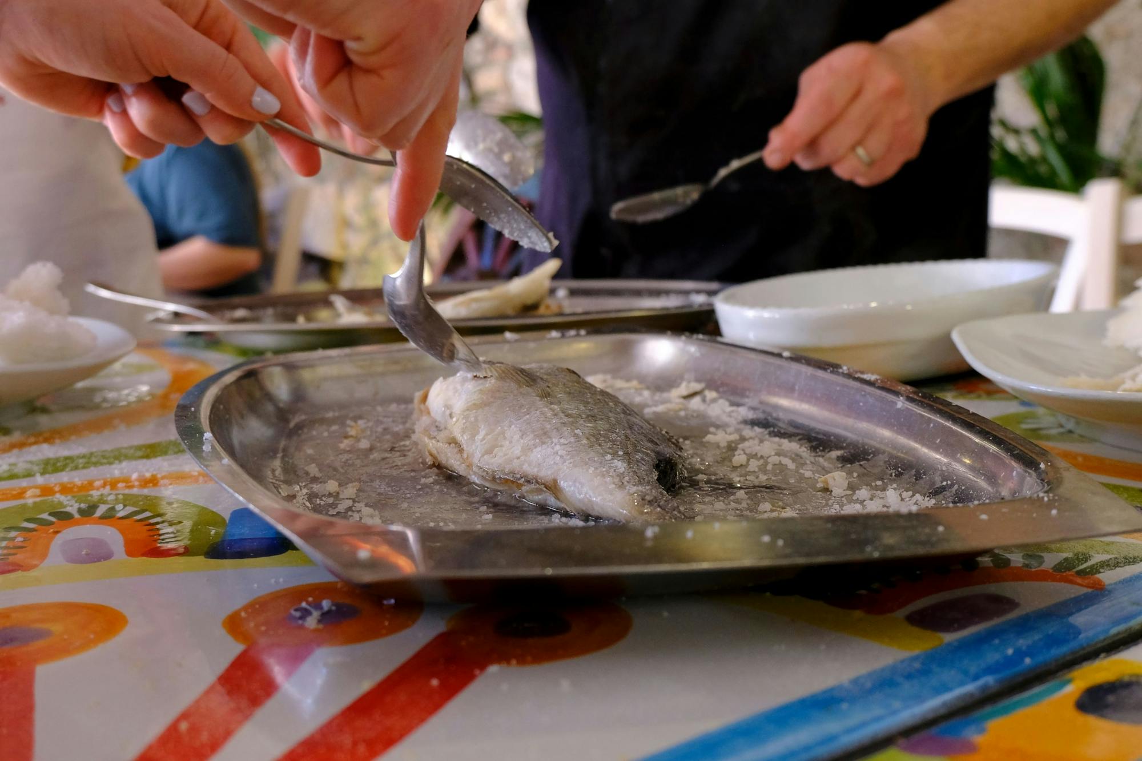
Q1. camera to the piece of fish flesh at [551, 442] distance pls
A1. Its depth is about 571 mm.

